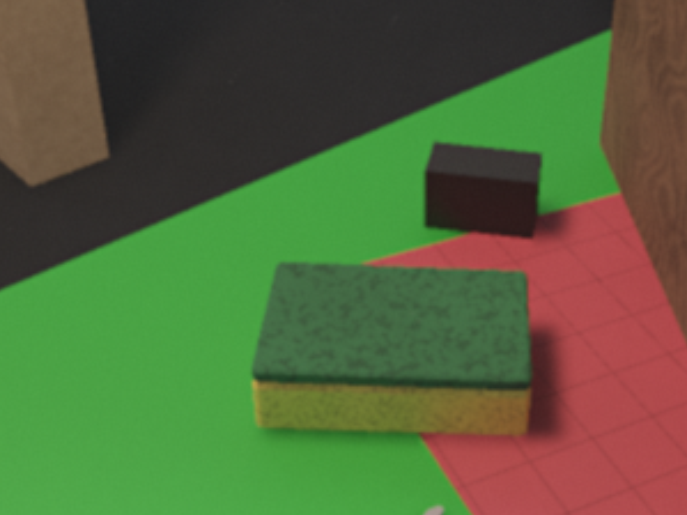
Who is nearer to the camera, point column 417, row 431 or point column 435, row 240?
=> Point column 417, row 431
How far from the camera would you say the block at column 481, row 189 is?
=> 48cm
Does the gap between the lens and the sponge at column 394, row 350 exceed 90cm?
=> Nope
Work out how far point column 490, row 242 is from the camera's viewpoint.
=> 49cm
